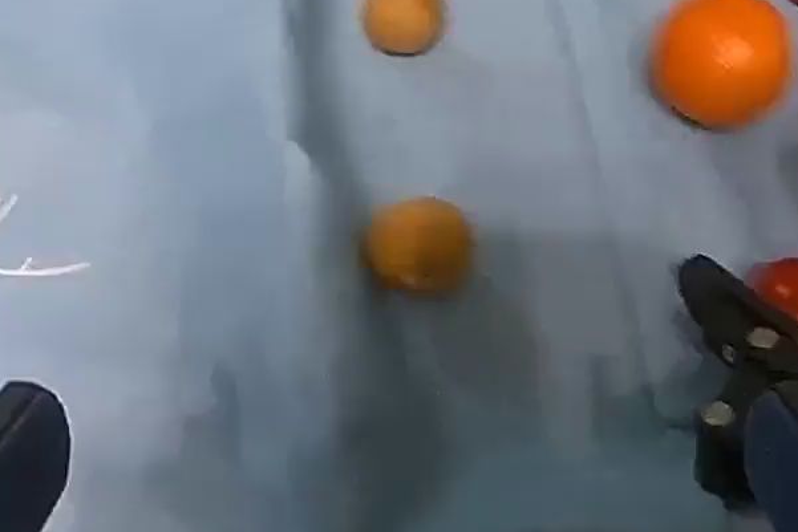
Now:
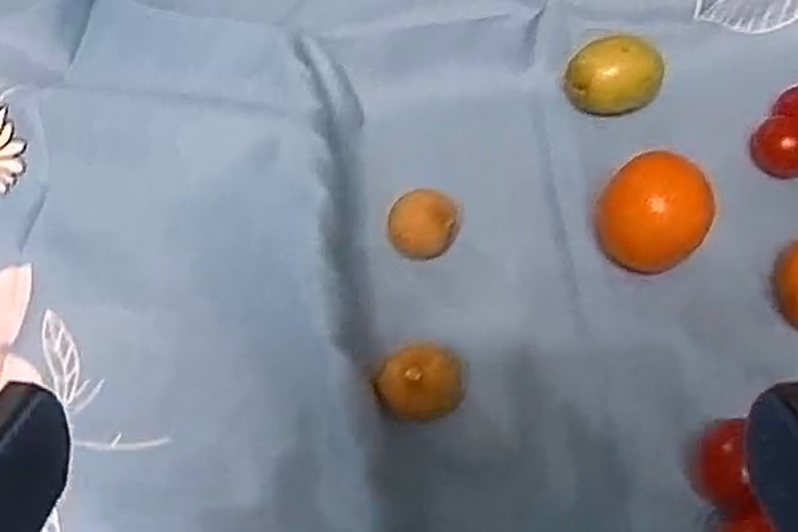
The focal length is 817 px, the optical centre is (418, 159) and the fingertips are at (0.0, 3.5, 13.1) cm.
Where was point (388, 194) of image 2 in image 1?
out of view
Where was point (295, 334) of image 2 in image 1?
[245, 135]
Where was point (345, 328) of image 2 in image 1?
[306, 125]
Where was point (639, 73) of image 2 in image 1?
out of view
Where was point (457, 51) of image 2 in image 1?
out of view
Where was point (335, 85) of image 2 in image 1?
out of view
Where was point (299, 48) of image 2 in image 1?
out of view
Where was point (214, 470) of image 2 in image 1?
[140, 302]
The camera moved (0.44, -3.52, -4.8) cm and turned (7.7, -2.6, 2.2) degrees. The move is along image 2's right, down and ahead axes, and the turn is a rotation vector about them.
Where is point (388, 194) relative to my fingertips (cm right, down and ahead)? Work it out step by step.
Match in image 1: out of view, so can't triangulate
Estimated depth ≈ 34.1 cm
Right of the camera = (x − centre x) × depth / focal length = (388 − 418) × 34.1 / 817 = -1.3 cm
Down from the camera = (y − centre y) × depth / focal length = (194 − 159) × 34.1 / 817 = 1.5 cm
From the fingertips = (right, down, depth) − fingertips = (-1.3, 1.5, 34.1) − (0.0, 3.5, 13.1) = (-1.3, -2.0, 21.0) cm
Would the fingertips close on that exact spot? no
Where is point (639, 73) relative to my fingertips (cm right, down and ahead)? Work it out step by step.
Match in image 1: out of view, so can't triangulate
Estimated depth ≈ 35.6 cm
Right of the camera ≈ 9.9 cm
Down from the camera ≈ -3.8 cm
From the fingertips = (right, down, depth) − fingertips = (9.9, -3.8, 35.6) − (0.0, 3.5, 13.1) = (9.9, -7.3, 22.5) cm
Would the fingertips close on that exact spot? no
